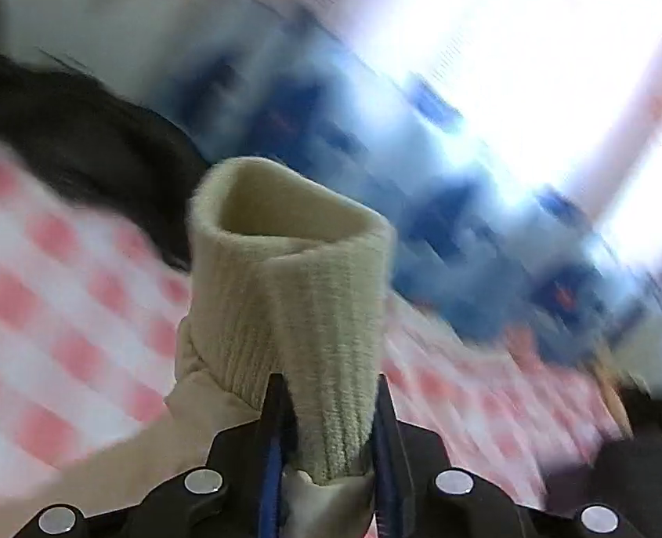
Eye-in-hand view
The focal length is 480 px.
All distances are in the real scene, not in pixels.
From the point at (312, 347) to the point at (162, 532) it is 2 inches.
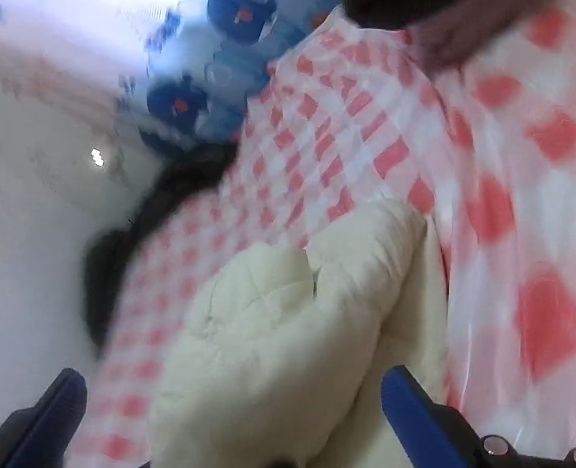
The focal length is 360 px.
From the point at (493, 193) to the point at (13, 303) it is 54 inches.
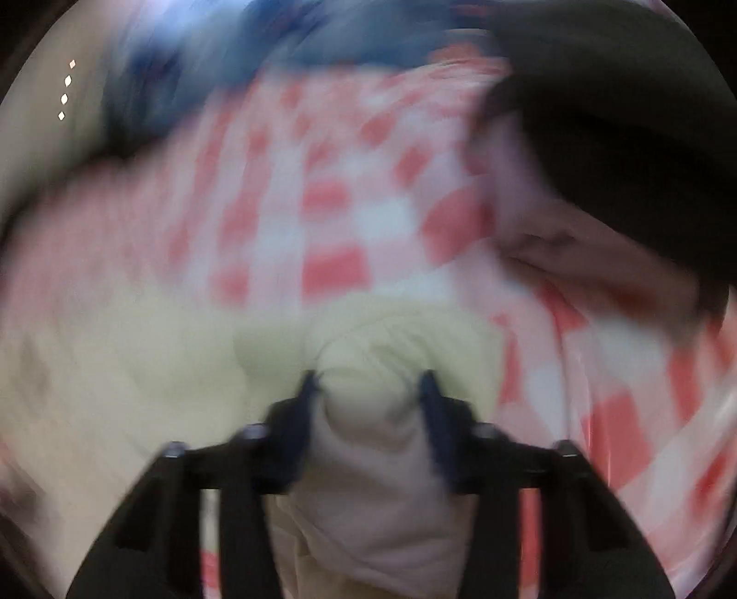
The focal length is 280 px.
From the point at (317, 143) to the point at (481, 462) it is 18 inches.
